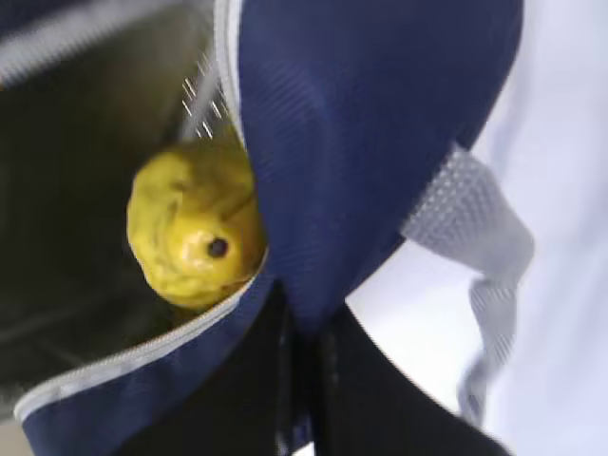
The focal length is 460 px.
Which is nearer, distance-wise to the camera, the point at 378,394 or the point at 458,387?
the point at 378,394

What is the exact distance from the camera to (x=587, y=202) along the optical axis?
28.7cm

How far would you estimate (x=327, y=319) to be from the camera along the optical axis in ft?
0.31

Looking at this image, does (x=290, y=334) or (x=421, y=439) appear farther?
(x=290, y=334)

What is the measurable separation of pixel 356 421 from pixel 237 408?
0.02m

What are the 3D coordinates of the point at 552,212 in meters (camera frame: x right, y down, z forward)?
(0.152, 0.001, 0.289)

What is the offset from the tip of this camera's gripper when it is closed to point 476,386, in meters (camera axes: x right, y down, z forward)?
(0.114, 0.091, 0.191)

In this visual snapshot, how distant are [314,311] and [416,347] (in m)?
0.25

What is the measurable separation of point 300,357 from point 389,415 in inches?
1.48

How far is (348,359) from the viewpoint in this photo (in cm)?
8.0

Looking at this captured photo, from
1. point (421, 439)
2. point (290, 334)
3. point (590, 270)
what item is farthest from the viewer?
point (590, 270)

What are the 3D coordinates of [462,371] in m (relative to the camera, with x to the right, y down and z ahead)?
(0.104, 0.108, 0.314)

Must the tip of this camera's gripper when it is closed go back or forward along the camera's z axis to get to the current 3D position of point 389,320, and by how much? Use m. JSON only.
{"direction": "forward", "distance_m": 0.203}

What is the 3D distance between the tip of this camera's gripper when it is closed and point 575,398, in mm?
263

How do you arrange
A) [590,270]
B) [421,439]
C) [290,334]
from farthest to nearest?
[590,270]
[290,334]
[421,439]

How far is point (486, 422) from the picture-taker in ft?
1.02

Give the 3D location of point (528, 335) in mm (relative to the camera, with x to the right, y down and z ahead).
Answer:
(143, 81, 303)

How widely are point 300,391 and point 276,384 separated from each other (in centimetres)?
2.9

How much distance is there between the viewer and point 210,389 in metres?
0.07

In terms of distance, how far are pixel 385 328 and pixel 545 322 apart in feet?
0.33

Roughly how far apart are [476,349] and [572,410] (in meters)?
0.07

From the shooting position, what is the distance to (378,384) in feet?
0.24

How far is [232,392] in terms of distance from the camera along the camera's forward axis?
71mm

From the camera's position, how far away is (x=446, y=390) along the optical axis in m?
0.32

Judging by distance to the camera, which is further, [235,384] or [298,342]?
[298,342]

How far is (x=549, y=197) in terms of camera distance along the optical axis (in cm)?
28.8
